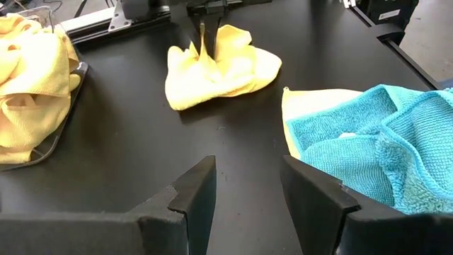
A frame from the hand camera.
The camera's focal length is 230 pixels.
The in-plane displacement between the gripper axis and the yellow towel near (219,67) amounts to 2.3 centimetres left and 2.8 centimetres up.
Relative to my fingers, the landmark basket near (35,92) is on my left.
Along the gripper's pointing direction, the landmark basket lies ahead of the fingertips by 18.8 centimetres.
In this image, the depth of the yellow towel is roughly 31.7 centimetres.
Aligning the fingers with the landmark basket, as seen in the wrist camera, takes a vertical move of 0.2 centimetres up.
